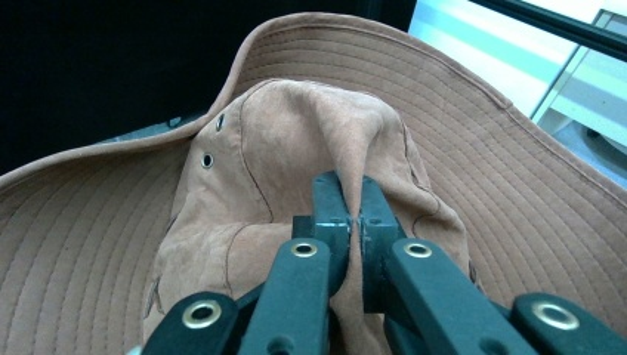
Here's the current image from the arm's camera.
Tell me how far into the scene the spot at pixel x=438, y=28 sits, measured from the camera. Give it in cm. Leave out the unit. 139.2
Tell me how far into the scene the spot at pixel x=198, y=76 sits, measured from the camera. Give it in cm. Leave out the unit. 130.7
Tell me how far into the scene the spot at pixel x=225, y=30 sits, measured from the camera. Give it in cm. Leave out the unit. 119.2
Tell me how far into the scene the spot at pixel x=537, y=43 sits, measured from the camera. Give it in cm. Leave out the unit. 115.5
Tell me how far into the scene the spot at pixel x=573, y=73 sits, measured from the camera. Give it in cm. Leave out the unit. 113.1
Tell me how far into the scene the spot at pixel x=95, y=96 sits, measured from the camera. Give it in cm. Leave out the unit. 112.0
